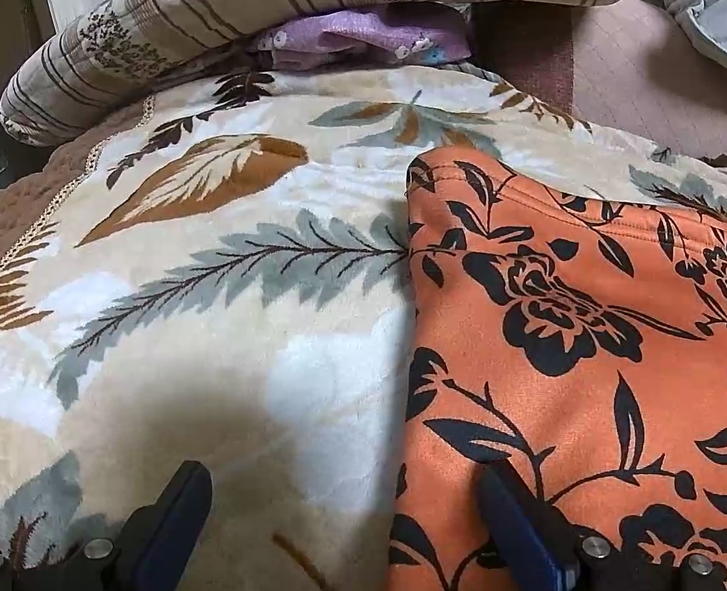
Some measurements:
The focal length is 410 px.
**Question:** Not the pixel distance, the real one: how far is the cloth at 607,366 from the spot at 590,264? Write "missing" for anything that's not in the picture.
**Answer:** 8.1 cm

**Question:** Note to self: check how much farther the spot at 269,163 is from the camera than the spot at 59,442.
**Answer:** 14.0 cm

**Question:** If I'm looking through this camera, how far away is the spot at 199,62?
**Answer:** 37.2 cm

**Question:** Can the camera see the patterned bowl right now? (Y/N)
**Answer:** N

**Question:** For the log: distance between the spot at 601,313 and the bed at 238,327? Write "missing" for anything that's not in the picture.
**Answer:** 15.2 cm

